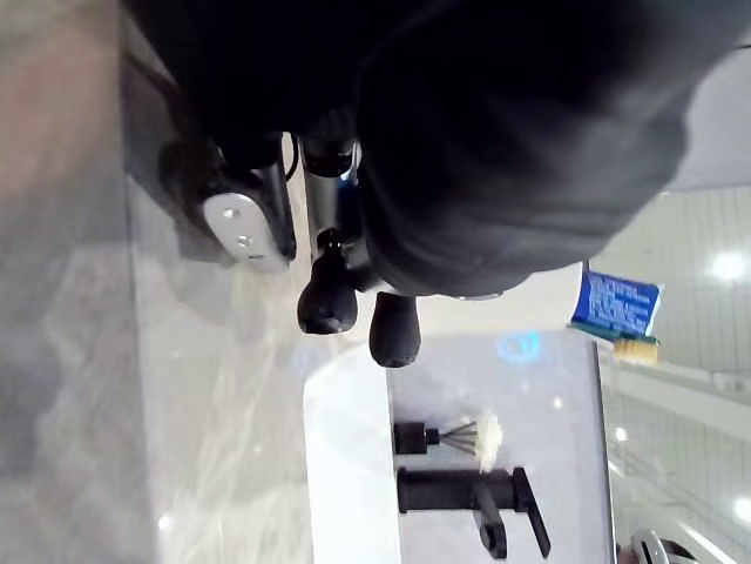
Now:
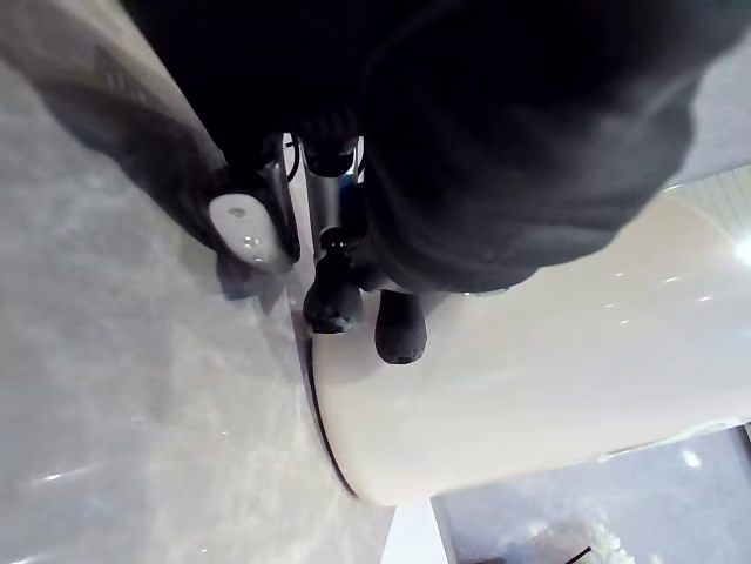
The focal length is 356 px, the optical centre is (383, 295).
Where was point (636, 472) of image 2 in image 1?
[522, 385]
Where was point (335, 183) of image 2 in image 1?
on the gripper
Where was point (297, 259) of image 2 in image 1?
on the gripper
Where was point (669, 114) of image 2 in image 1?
on the gripper
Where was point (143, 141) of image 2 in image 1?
on the gripper
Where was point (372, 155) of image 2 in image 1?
on the gripper
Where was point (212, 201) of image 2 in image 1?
on the gripper
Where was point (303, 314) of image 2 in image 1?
on the gripper
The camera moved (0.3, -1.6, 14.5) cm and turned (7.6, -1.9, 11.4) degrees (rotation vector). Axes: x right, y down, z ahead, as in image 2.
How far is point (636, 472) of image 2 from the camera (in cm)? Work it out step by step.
Same point in image 1: (522, 385)
Lens distortion: small
With the camera's turn undone = (522, 385) rotated by (-7.6, 1.9, -11.4) degrees = (562, 406)
Parallax in x = 562 - 636 = -74 px
Pixels from centre = 562 - 383 = 179 px
Depth = (focal length · move right - pixels from centre · move ahead) / parallax = (356 · 0.3 - 179 · 14.5) / (-74) = (106.8 - 2595.5) / (-74) = -2488.7 / (-74) = 33.6 cm
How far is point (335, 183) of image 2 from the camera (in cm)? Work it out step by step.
Same point in image 1: it moves with the camera, so can't triangulate
Depth ≈ 11.2 cm
